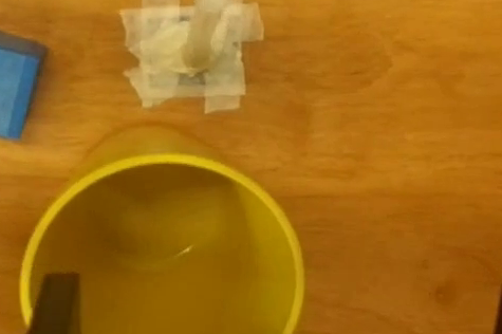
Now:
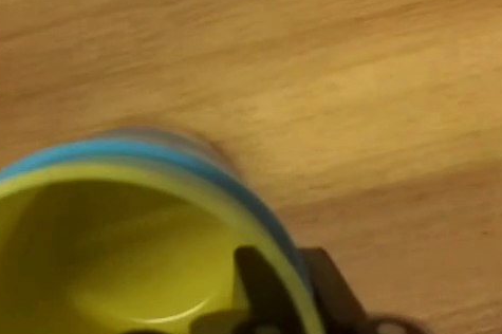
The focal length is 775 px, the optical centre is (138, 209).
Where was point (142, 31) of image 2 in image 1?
[0, 289]
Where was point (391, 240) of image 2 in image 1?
out of view
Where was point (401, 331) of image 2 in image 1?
on the gripper
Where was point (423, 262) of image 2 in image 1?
out of view
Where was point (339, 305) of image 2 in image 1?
on the gripper
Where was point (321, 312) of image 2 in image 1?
on the gripper
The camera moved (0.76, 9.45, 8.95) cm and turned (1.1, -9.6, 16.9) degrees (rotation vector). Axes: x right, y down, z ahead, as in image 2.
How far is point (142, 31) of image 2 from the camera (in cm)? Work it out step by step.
Match in image 1: (0, 289)
Lens distortion: small
Without the rotation = (0, 289) rotated by (-1.1, 9.6, -16.9) degrees = (160, 320)
Shift in y = 320 - 31 = 289 px
Pixels from centre = 320 - 209 = 111 px
Depth = (focal length × move down - pixels from centre × move ahead) / shift = (775 × 9.45 - 111 × 8.95) / 289 = (7323.75 - 993.45) / 289 = 6330.3 / 289 = 21.9 cm
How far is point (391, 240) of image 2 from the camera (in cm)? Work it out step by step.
Match in image 1: out of view, so can't triangulate
Estimated depth ≈ 23.4 cm
